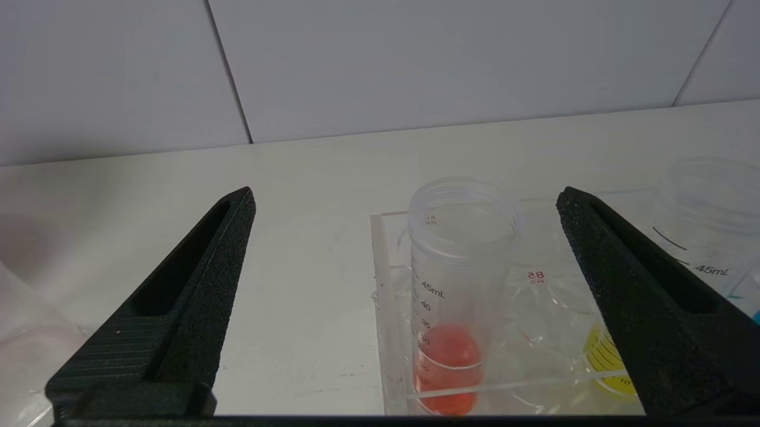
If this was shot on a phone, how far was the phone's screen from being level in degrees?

44

